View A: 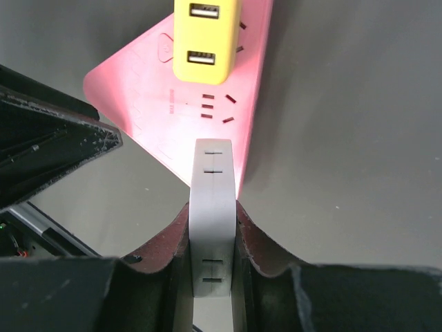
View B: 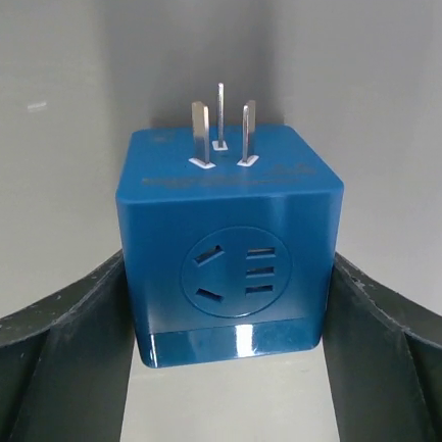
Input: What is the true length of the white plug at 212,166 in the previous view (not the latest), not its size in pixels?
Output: 0.072 meters
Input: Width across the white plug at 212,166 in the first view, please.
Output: 0.018 meters
